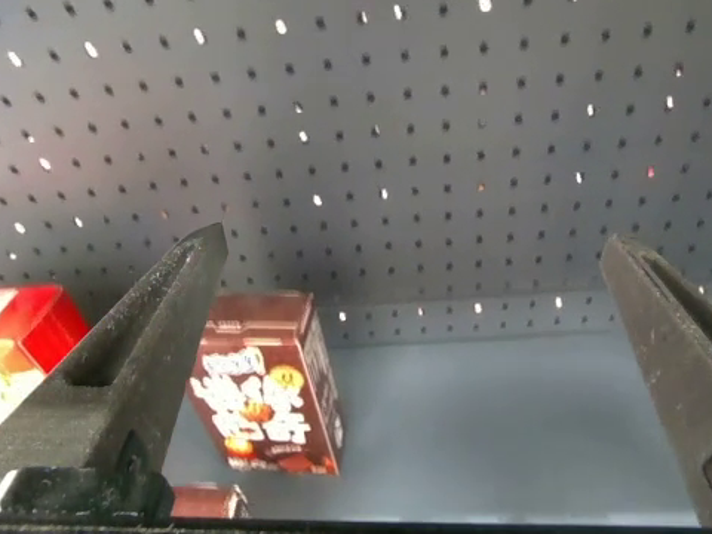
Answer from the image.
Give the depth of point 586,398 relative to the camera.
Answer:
about 15.8 inches
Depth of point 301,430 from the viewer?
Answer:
about 13.4 inches
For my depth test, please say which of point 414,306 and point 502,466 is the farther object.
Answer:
point 414,306
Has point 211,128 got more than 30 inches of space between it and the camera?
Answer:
no
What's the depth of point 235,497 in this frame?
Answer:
about 8.6 inches
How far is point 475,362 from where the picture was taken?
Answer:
about 17.5 inches
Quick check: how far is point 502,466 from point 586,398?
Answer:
about 4.0 inches
